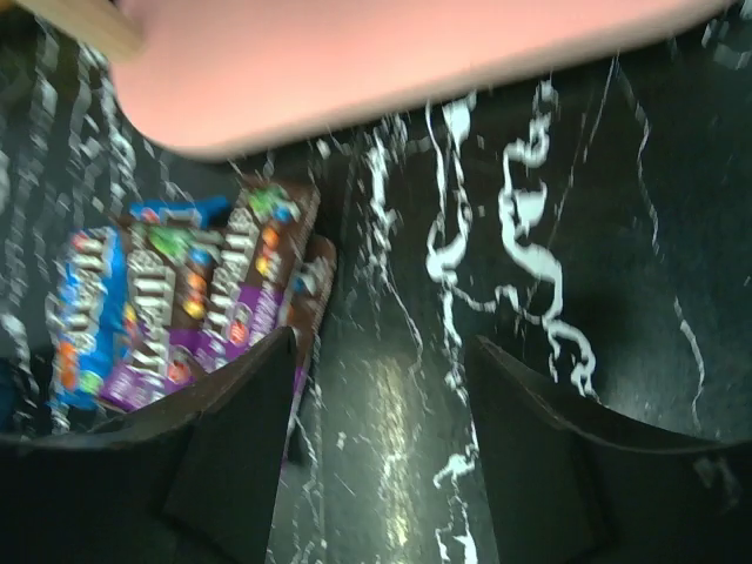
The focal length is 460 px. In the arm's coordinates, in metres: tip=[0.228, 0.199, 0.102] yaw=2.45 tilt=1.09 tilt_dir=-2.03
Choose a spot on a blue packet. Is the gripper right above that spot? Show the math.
Blue packet: at (89, 335)
Going straight down, the gripper lands at: (449, 353)
Error right in the picture ≈ -0.220 m
Error up in the picture ≈ 0.014 m
Picture right, in the arm's axes = (cos(yaw), sin(yaw)) = (cos(2.45), sin(2.45)) = (-0.770, 0.638)
Picture up, in the arm's axes = (-sin(yaw), cos(yaw)) = (-0.638, -0.770)
Move = error right × picture right + error up × picture up = -0.220 × (-0.770, 0.638) + 0.014 × (-0.638, -0.770) = (0.160, -0.151) m
Target = tip + move = (0.228, 0.199) + (0.160, -0.151) = (0.388, 0.048) m
Length of the move = √(0.160² + (-0.151)²) = 0.220 m
Lined up (within 0.02 m)? 0.220 ≥ 0.02, so no
